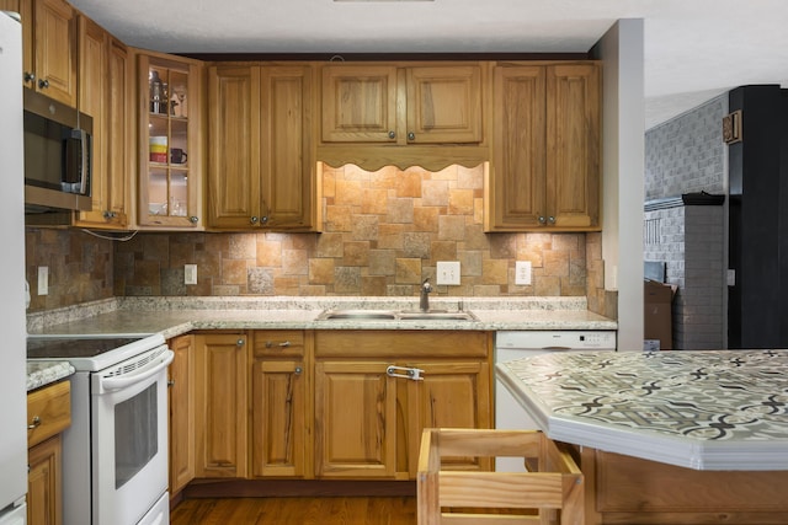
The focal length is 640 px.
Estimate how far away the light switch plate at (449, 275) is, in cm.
384.0
